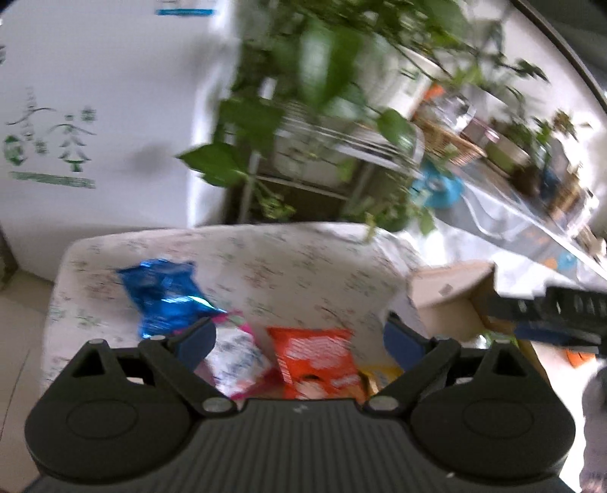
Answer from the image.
Tell me the distance from the viewpoint to the surface at <105, 79>. Reply in plain English. Answer: That's 215 mm.
i need the depth for the surface at <222, 427>
Reply in plain English. Answer: I'd say 51 mm.
Compute the norm of the vector from the surface at <338, 54> to the surface at <209, 460>. Reply in plain English. Answer: Somewhere around 271 mm.
When you look at this photo, can you tell me which of the two, the surface at <339, 153> or the surface at <269, 113>, is positioned farther away from the camera that took it? Reply in plain English. Answer: It would be the surface at <339, 153>.
What is the depth value of the surface at <338, 54>? Reply in plain English. Answer: Close to 200 mm.
Length of the straight line joining the surface at <222, 427> and the surface at <245, 466>? Reply in plain English. Answer: Roughly 12 mm in a straight line.
Depth estimate for the surface at <245, 466>, please. Reply in plain English. Answer: 41 mm, roughly.
Report the point-to-point distance between the surface at <339, 153> and the surface at <269, 113>. Reply in plain English. Answer: Best guess: 113 mm.
